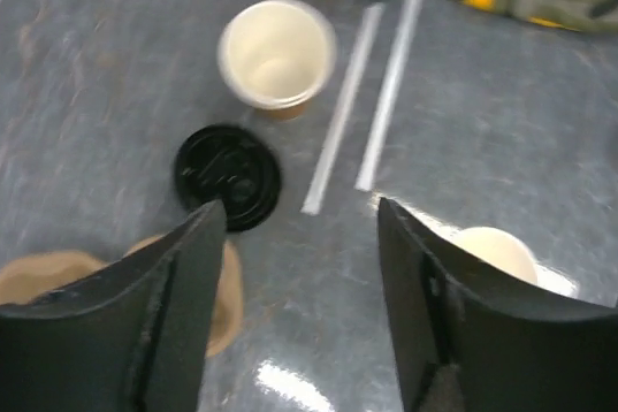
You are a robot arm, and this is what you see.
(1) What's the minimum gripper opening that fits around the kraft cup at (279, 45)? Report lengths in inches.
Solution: 4 in
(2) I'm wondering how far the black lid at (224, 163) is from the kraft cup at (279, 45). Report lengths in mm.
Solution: 120 mm
